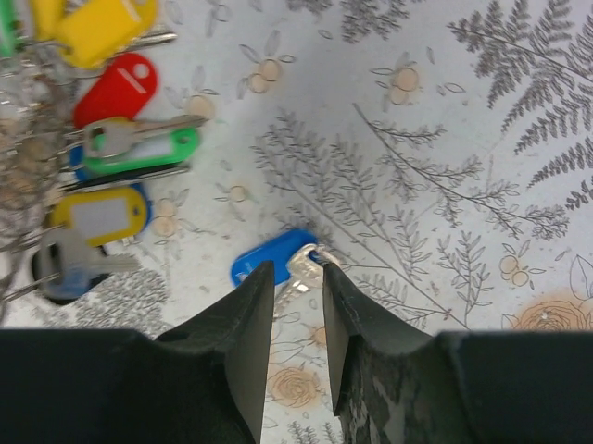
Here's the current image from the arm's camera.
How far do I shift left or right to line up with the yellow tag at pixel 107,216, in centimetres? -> left by 8.2
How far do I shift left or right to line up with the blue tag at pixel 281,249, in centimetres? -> left by 0.8
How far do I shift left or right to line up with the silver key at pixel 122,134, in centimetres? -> left by 7.9
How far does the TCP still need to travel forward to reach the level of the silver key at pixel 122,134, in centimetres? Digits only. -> 5.4
